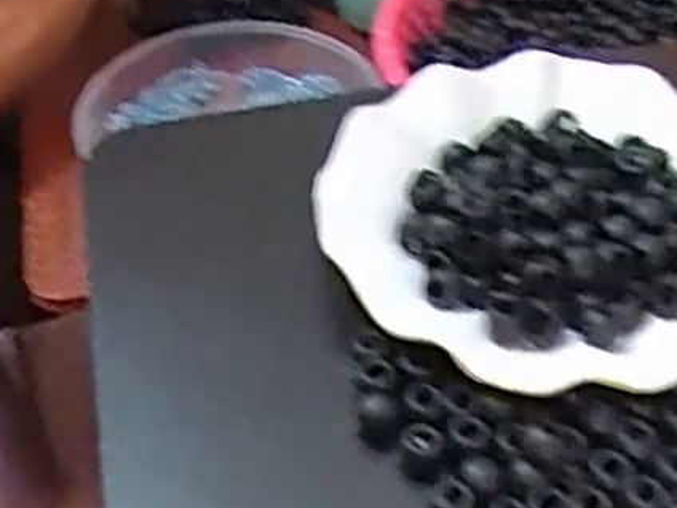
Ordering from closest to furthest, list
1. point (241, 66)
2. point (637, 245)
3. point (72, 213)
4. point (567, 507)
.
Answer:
1. point (567, 507)
2. point (637, 245)
3. point (72, 213)
4. point (241, 66)

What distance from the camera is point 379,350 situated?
368 millimetres

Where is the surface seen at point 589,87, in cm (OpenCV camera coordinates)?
(11.1, -7.4, 45.2)

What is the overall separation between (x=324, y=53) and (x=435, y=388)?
0.55m

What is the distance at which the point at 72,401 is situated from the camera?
125.8 cm

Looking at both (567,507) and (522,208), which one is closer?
(567,507)

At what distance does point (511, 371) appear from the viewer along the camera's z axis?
35.2cm

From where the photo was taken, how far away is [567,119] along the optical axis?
0.44m

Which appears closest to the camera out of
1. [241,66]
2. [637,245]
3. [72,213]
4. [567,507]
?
[567,507]

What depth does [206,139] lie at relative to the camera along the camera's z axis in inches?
18.30

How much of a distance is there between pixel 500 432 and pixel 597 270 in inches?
2.95

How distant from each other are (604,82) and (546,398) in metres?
0.18

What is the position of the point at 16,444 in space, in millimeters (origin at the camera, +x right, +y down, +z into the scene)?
(-386, 229, 1244)

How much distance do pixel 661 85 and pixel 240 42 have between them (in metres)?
0.51

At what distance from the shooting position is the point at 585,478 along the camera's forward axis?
1.081ft

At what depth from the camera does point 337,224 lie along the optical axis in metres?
0.41

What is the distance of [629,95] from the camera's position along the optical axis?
0.45 meters

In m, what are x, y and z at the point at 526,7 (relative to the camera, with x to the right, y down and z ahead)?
(0.153, -0.201, 0.834)

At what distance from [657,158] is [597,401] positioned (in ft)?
0.41

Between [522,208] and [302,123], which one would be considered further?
[302,123]

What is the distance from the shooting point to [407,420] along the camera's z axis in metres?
0.35

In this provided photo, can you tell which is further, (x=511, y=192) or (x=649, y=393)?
(x=511, y=192)

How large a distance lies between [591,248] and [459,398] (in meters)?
0.08
